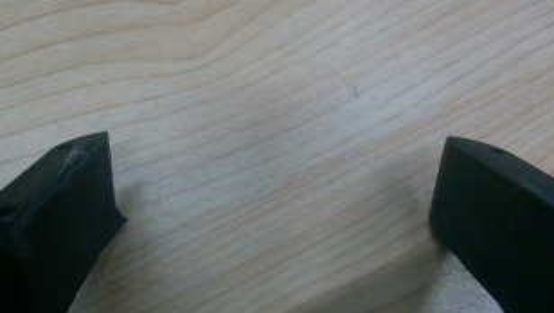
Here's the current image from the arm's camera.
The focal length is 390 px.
Let me know the depth of pixel (x=333, y=153).
=> 111 mm, roughly.
What is the Euclidean distance between pixel (x=159, y=103) and pixel (x=333, y=153)?
=> Just about 52 mm.
Work out how far pixel (x=8, y=29) is from pixel (x=45, y=80).
=> approx 26 mm
Work out how far pixel (x=45, y=80) is from the camera's viewpoint.
=> Close to 112 mm.
How much distance separates the camera from pixel (x=8, y=29)?
=> 119 mm from the camera.
